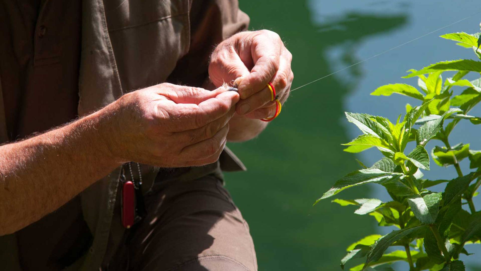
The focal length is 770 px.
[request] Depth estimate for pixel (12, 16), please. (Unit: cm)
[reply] 117.0
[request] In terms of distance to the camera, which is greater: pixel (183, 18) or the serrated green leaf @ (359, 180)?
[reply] pixel (183, 18)
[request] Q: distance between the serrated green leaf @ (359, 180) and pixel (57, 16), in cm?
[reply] 56.2
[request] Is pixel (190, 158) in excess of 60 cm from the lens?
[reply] Yes.
